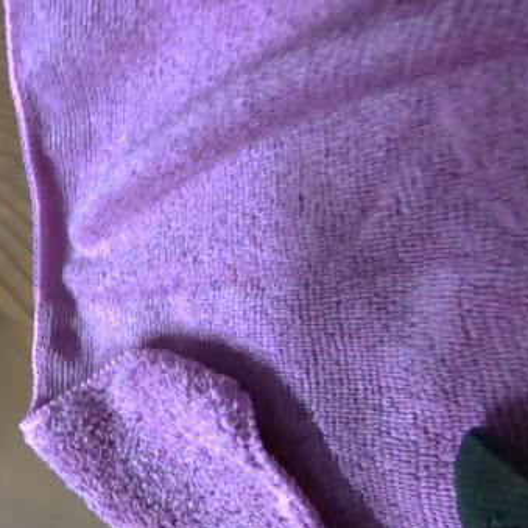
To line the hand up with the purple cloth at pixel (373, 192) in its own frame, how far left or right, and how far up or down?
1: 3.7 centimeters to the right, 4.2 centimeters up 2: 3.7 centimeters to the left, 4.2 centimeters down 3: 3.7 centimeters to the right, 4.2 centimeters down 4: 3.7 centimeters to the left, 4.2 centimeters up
1: 3.7 centimeters to the right, 4.2 centimeters up
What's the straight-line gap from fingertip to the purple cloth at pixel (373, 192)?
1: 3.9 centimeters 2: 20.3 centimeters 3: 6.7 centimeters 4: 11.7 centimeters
3: 6.7 centimeters
